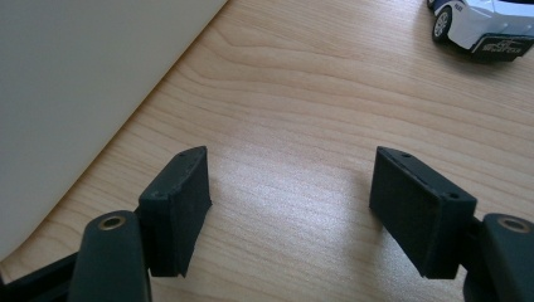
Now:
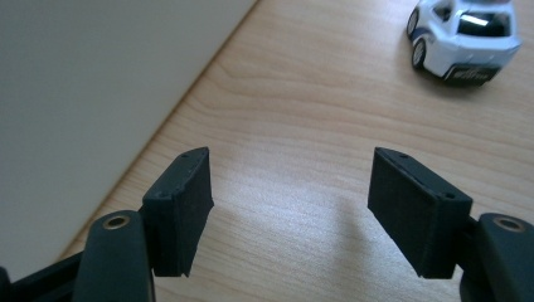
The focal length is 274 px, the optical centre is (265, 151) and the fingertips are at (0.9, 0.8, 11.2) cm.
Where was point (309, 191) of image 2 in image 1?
[315, 173]
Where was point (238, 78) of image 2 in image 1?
[238, 46]
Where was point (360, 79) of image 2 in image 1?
[375, 52]
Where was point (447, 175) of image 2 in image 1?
[470, 160]
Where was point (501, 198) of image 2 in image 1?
[531, 186]
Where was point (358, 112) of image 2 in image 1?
[371, 87]
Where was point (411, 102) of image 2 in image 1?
[430, 78]
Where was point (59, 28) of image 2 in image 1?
out of view
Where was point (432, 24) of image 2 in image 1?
out of view
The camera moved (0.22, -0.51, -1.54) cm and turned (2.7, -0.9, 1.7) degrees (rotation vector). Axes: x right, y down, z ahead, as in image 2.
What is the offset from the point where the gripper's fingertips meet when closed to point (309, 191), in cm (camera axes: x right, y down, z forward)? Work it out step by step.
Same point in image 1: (315, 173)
Lens distortion: small
With the camera's turn undone = (315, 173) rotated by (-2.7, 0.9, -1.7) degrees = (321, 185)
Shift in x = 321 − 309 = 12 px
Pixels from centre = 321 − 265 = 56 px
Depth = (focal length × move right − pixels from centre × move ahead) / shift = (274 × 0.22 − 56 × (-1.54)) / 12 = (60.28 − (-86.24)) / 12 = 146.52 / 12 = 12.2 cm
Right of the camera = (x − centre x) × depth / focal length = (309 − 265) × 12.2 / 274 = 2.0 cm
Down from the camera = (y − centre y) × depth / focal length = (191 − 151) × 12.2 / 274 = 1.8 cm
From the fingertips = (right, down, depth) − fingertips = (2.0, 1.8, 12.2) − (0.9, 0.8, 11.2) = (1.1, 1.0, 1.0) cm
If I closed now, would that point be between the fingertips? maybe
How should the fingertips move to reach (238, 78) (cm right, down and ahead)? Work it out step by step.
Same point in image 1: (238, 46)
Lens distortion: small
With the camera's turn undone = (238, 46) rotated by (-2.7, 0.9, -1.7) degrees = (240, 61)
Shift in y = 61 − 78 = -17 px
Pixels from centre = 61 − 151 = -90 px
Depth = (focal length × move down − pixels from centre × move ahead) / shift = (274 × (-0.51) − (-90) × (-1.54)) / (-17) = (-139.74 − 138.6) / (-17) = -278.34 / (-17) = 16.4 cm
Right of the camera = (x − centre x) × depth / focal length = (238 − 265) × 16.4 / 274 = -1.6 cm
Down from the camera = (y − centre y) × depth / focal length = (78 − 151) × 16.4 / 274 = -4.4 cm
From the fingertips = (right, down, depth) − fingertips = (-1.6, -4.4, 16.4) − (0.9, 0.8, 11.2) = (-2.5, -5.2, 5.2) cm
If I closed now, would that point be between the fingertips? no
